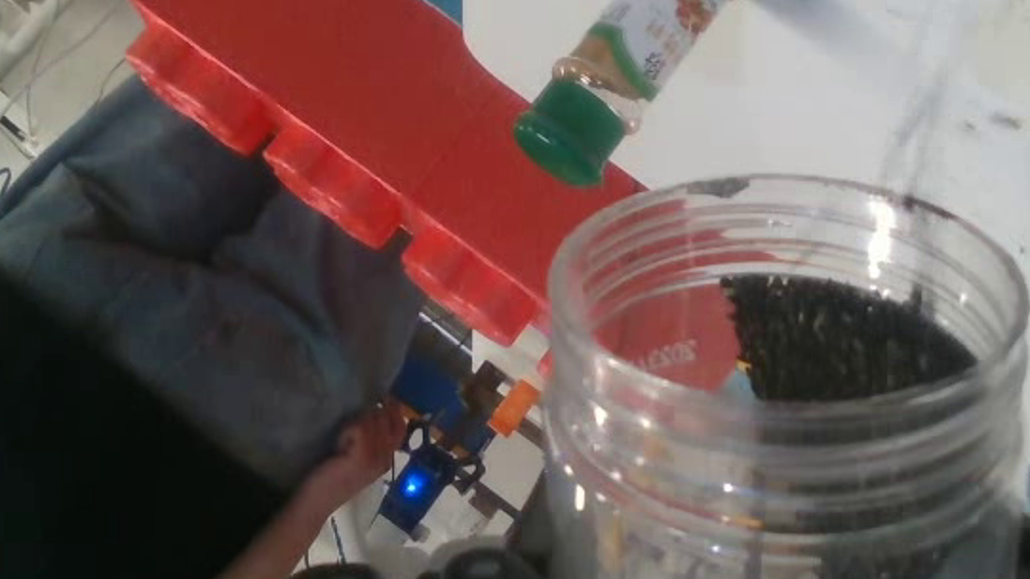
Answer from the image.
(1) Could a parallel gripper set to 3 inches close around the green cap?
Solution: Yes.
